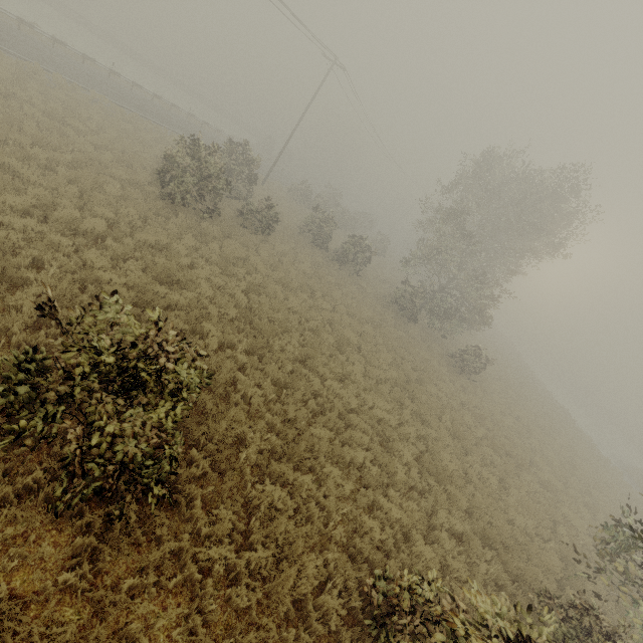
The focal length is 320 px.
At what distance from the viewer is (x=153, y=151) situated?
19.2 metres

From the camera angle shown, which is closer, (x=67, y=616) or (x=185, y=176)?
(x=67, y=616)

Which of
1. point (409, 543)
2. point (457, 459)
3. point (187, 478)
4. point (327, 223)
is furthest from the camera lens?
point (327, 223)

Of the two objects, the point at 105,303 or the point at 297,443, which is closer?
the point at 105,303

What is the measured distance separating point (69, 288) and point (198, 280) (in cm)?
365

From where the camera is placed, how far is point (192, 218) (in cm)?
1509

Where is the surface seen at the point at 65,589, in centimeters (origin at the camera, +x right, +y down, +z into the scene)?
(-324, 340, 408)

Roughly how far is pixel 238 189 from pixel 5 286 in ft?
54.9

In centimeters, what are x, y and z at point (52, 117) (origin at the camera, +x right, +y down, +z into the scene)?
(-1198, -912, 1434)

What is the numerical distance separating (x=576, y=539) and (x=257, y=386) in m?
13.9

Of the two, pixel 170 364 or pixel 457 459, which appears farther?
pixel 457 459

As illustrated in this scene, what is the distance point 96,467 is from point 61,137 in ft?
46.8

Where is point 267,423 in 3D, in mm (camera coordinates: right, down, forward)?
(-1365, 2590, 8164)

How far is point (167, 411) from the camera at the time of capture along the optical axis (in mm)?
4582

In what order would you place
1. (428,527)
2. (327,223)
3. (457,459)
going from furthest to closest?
(327,223), (457,459), (428,527)

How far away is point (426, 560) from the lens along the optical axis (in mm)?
7301

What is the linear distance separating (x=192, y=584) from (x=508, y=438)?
1711 centimetres

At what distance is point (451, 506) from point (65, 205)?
1477 cm

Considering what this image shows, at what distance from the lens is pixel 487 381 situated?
2430cm

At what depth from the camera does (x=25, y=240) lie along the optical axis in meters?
8.02

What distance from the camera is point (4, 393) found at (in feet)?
12.5

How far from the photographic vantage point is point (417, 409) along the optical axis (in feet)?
43.4

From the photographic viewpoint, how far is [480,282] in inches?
859
